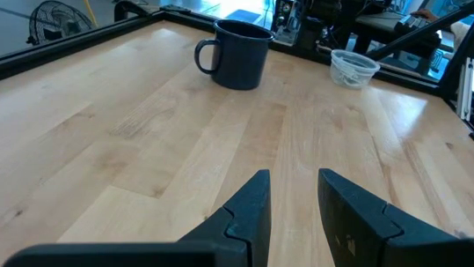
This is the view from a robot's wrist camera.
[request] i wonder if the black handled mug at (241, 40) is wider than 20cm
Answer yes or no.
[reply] no
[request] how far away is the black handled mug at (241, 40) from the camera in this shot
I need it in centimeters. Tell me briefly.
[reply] Looks like 43.1cm.
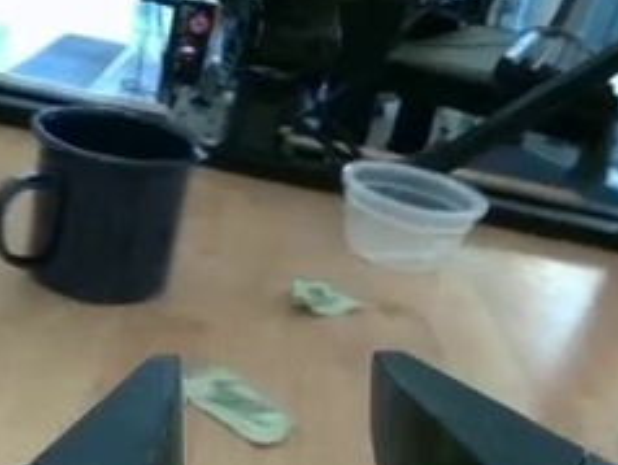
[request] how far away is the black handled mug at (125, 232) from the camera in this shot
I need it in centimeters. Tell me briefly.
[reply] Looks like 47.6cm.
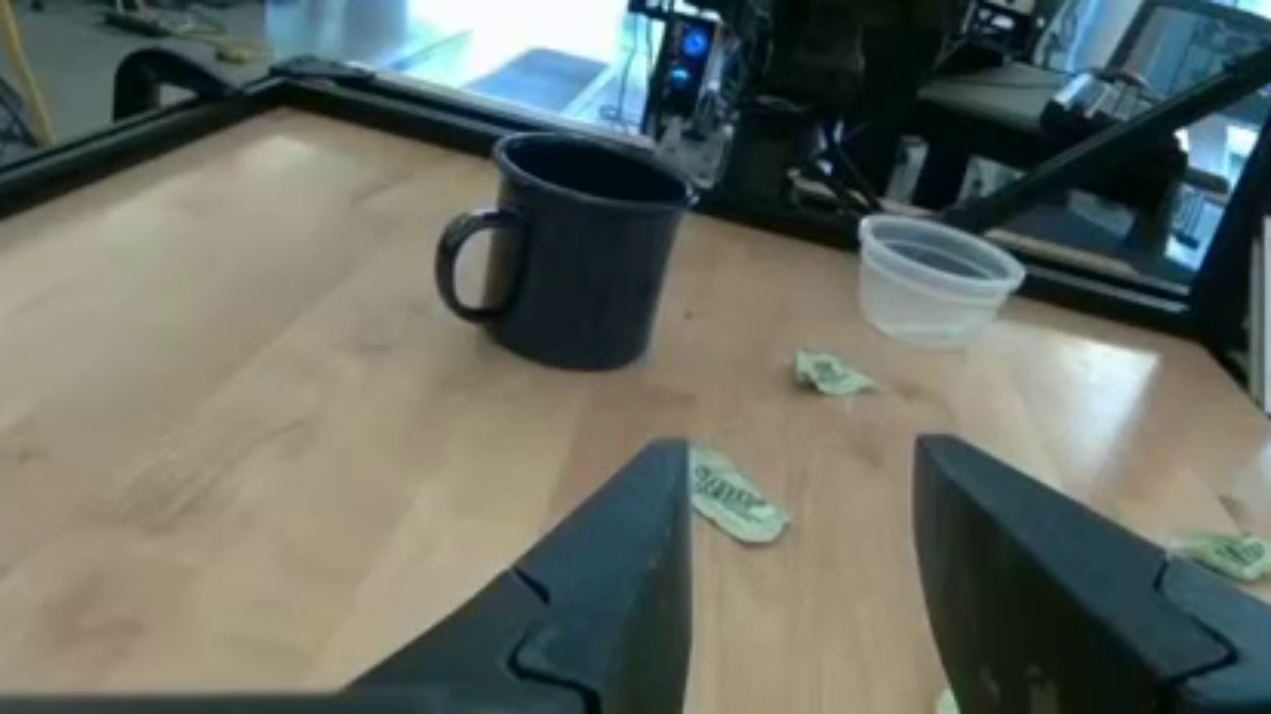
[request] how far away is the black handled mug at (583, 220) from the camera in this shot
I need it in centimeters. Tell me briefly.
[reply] Looks like 46.0cm.
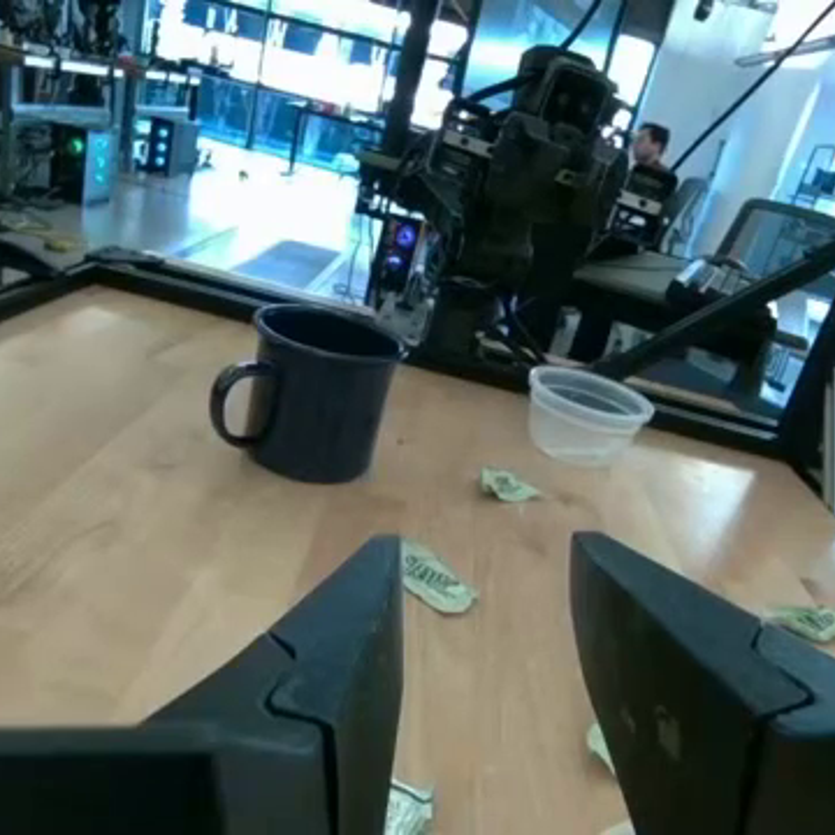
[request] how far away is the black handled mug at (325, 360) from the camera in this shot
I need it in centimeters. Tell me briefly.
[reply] Looks like 45.6cm.
